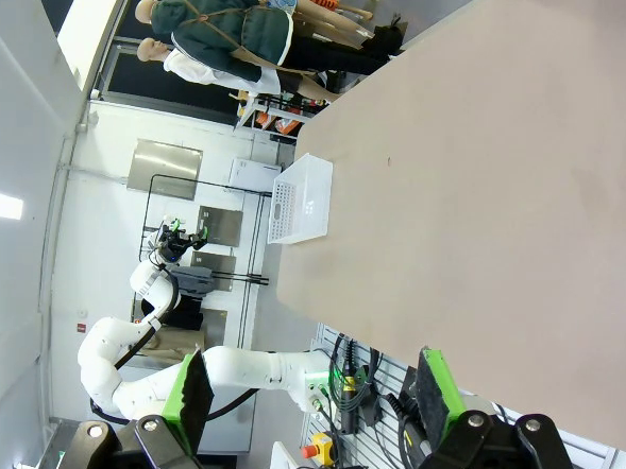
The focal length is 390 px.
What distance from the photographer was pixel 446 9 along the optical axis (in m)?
1.850

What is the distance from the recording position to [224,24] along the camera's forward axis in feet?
5.934

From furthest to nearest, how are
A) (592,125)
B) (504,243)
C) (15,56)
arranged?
1. (15,56)
2. (504,243)
3. (592,125)

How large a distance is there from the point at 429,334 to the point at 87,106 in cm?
428.9

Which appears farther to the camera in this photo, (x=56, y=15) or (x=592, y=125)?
(x=56, y=15)

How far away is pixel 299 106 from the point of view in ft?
10.332

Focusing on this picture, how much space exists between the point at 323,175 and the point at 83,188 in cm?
363.4

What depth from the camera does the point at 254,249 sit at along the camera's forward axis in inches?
169.17

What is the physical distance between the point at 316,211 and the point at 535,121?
0.592 meters

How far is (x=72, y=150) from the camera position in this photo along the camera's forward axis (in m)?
3.494

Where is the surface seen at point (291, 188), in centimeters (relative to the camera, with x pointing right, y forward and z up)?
(-6.3, 114.6, 13.8)

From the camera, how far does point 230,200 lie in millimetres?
4191

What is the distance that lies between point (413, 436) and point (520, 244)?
450 mm

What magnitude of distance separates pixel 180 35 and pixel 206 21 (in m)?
0.157

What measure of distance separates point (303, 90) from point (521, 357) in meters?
2.438

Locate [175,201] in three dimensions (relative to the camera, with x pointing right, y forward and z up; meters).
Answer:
(-1.480, 3.985, 0.365)

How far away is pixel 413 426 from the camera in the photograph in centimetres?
67.2

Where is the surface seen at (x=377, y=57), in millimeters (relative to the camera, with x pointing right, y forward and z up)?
(406, 2217, 1105)

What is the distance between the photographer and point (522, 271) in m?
0.412

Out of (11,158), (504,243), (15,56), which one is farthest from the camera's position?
(11,158)

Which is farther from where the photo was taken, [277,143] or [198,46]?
[277,143]

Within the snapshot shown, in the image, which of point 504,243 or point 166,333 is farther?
point 166,333

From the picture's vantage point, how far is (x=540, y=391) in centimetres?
35.2
